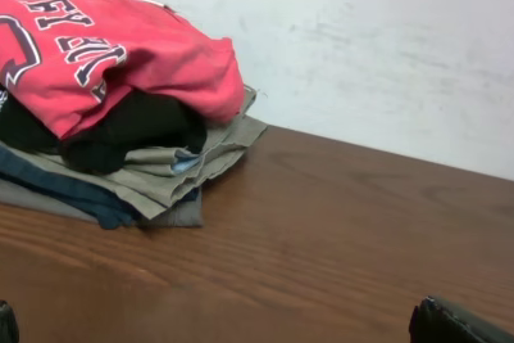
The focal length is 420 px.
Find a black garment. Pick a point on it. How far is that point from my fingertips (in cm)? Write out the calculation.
Where the fingertips would meet: pixel (211, 320), depth ≈ 9.5 cm
Black garment: pixel (151, 121), depth ≈ 35.2 cm
Ahead = object depth − fingertip depth = 35.2 − 9.5 = 25.7 cm
Right of the fingertips ≈ -5.3 cm
Down from the fingertips ≈ -7.7 cm
Distance = √(ahead² + right² + down²) = √(25.7² + (-5.3)² + (-7.7)²) = 27.3 cm
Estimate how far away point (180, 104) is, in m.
0.369
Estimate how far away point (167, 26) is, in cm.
39.8
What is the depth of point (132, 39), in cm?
34.6
